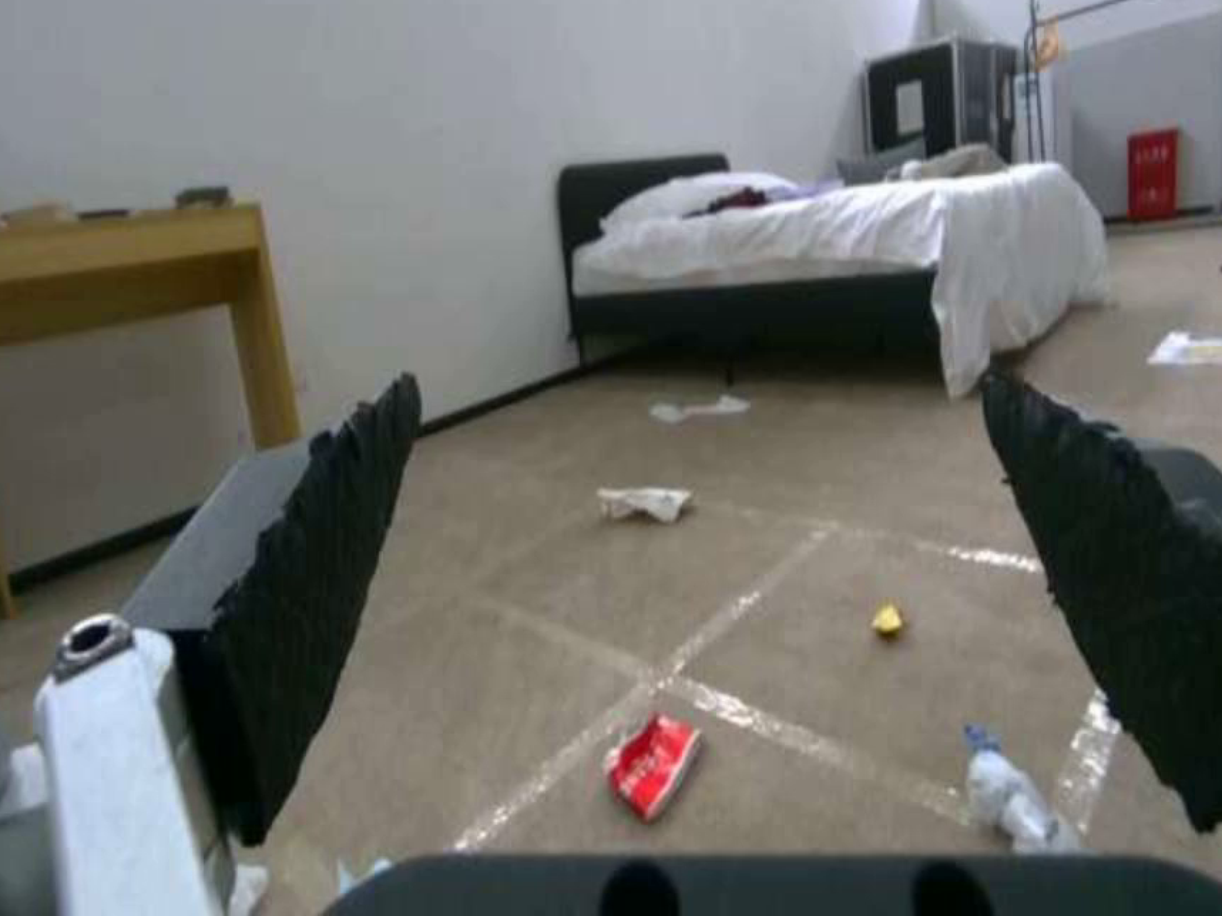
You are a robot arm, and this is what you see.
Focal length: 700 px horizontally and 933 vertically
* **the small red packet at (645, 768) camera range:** 94.0 centimeters.
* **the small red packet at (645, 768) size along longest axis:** 13.7 centimeters.
